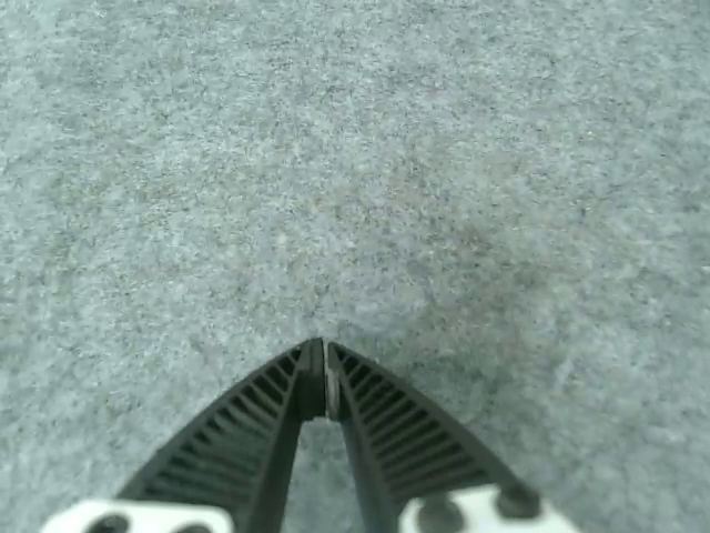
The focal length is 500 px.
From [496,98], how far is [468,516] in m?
0.186

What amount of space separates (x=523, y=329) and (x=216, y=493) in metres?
0.122

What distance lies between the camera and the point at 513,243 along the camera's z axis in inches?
7.29

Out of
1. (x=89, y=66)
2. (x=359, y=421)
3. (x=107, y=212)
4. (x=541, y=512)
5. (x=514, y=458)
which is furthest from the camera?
(x=89, y=66)

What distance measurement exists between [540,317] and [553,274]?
0.058 ft

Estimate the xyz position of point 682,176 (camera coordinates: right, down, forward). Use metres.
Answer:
(0.131, -0.036, 0.200)

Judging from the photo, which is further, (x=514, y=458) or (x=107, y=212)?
(x=107, y=212)

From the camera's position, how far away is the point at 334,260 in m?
0.180

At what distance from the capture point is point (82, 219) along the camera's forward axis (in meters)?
0.185

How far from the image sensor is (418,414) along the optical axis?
0.324ft

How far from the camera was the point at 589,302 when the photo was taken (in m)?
0.176

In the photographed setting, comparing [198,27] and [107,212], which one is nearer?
[107,212]

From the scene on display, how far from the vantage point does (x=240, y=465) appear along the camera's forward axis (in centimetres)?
8.5

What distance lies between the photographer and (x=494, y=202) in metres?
0.193

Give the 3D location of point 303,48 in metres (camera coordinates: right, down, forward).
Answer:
(-0.022, -0.098, 0.225)

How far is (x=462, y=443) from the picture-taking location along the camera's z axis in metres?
0.088

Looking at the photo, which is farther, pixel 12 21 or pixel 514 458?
pixel 12 21

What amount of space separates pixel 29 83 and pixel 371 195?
0.154m

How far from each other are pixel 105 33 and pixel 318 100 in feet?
0.340

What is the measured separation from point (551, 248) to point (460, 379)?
0.062 m

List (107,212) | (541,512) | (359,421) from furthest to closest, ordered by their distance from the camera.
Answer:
(107,212) > (359,421) > (541,512)

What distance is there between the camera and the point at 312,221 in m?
0.187

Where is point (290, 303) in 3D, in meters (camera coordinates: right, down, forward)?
(-0.022, 0.013, 0.173)
